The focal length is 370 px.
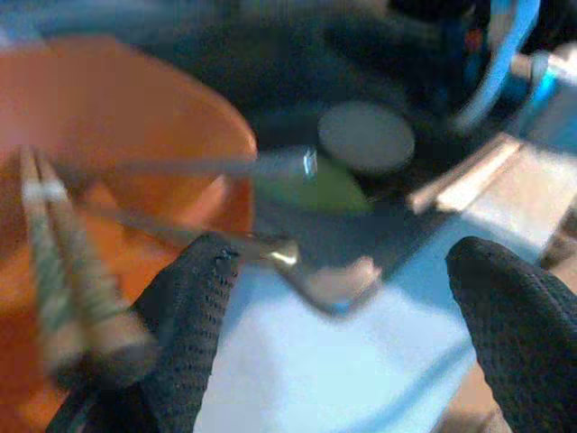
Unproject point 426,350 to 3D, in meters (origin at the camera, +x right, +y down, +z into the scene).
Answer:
(0.085, 0.079, 0.228)

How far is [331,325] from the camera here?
22.1 centimetres

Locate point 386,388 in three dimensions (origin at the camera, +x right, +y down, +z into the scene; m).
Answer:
(0.054, 0.093, 0.206)

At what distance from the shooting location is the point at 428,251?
11.11 inches

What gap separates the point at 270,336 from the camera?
20.7cm

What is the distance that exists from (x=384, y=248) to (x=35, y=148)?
240mm

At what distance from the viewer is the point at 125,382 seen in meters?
0.055

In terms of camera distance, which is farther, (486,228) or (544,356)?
(486,228)

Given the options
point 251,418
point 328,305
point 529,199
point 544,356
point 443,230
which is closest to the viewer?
point 544,356

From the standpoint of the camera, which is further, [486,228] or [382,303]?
[486,228]

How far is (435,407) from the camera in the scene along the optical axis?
7.97 inches

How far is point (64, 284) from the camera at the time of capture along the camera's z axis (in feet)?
0.271

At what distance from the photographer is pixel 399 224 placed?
0.951 ft

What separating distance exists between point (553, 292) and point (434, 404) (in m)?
0.164

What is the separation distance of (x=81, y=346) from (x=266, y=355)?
0.489ft

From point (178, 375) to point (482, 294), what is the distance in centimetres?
6.8

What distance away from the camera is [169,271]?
0.244 feet

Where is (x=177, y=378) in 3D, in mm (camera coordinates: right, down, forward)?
(-19, 26, 62)

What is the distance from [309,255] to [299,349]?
64 mm

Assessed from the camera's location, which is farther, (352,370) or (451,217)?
(451,217)

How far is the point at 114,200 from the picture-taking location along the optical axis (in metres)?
0.230

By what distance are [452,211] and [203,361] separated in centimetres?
29.8

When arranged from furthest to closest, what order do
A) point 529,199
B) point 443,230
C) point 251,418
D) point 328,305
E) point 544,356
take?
1. point 529,199
2. point 443,230
3. point 328,305
4. point 251,418
5. point 544,356
